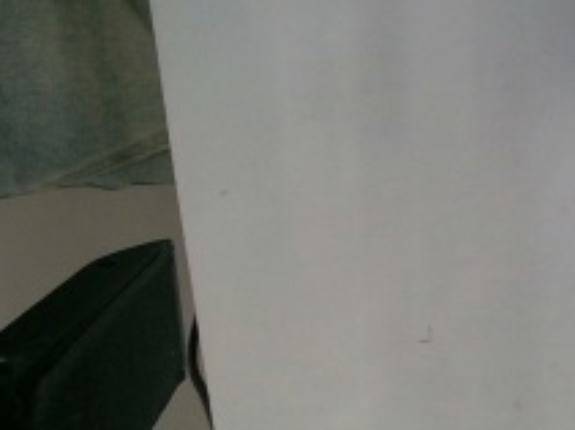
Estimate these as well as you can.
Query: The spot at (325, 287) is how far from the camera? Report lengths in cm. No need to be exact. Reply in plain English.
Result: Relative to the camera, the spot at (325, 287) sits at a depth of 26 cm.
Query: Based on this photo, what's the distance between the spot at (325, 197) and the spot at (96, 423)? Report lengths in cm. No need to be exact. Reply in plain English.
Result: The distance separating the spot at (325, 197) and the spot at (96, 423) is roughly 19 cm.
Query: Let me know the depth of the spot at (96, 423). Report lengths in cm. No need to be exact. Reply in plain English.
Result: The spot at (96, 423) appears at a camera distance of 8 cm.
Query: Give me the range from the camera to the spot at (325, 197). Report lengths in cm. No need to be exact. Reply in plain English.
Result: From the lens, the spot at (325, 197) is about 26 cm away.
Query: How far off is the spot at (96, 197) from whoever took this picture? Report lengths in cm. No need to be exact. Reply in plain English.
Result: The depth of the spot at (96, 197) is 100 cm.
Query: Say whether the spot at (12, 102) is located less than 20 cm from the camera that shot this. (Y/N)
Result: N.
